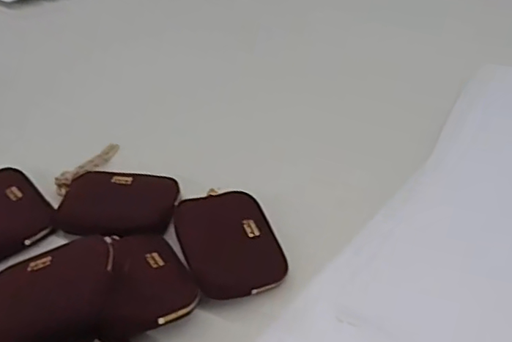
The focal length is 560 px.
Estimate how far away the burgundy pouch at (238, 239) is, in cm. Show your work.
Edge pixels: (210, 194), (249, 296)
Real size ≈ 9.8 cm
Apparent size = √((249 − 210)² + (296 − 194)²) = 109 px
Distance = focal length × real size ÷ apparent size = 560 × 9.8 ÷ 109 = 50.3 cm
